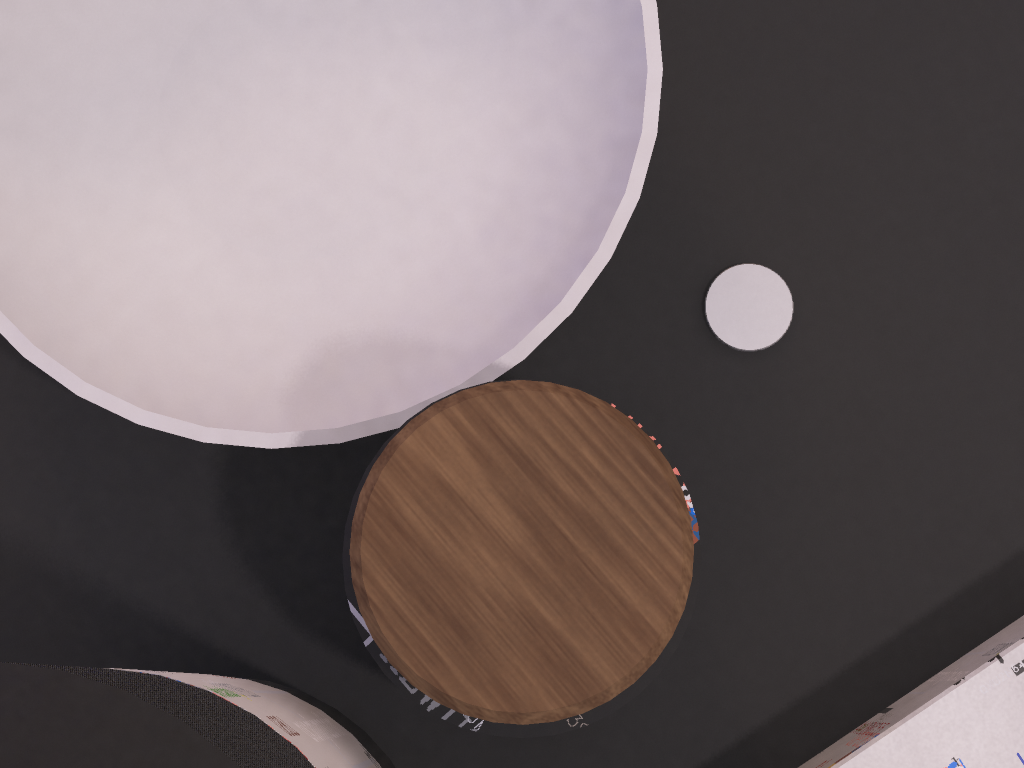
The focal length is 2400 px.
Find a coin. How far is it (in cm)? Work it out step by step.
Pixel: (748, 307)
Opposite edges: (717, 276), (779, 338)
Apparent span = √((779 - 717)² + (338 - 276)²) = 88 px
Actual span ≈ 1.9 cm
Depth = focal length · actual span / apparent span = 2400 · 1.9 / 88 = 51.8 cm
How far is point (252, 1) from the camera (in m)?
0.52
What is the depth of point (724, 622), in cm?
50.6
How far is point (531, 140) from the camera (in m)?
0.51
